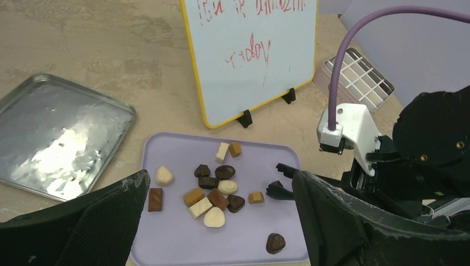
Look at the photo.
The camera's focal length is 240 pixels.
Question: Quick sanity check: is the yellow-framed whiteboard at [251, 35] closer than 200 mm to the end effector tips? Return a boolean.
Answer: False

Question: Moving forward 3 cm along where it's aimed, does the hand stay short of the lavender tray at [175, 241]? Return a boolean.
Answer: True

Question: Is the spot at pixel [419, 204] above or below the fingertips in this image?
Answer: In the image, the spot at pixel [419, 204] is below the fingertips.

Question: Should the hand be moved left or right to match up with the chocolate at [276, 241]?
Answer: Right!

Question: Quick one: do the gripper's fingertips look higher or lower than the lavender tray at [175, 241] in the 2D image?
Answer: In the 2D image, the gripper's fingertips appear higher than the lavender tray at [175, 241].

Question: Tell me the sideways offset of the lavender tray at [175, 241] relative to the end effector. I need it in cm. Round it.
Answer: 9 cm left or so.

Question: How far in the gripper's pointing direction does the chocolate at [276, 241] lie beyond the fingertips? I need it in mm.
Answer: Approximately 55 mm.

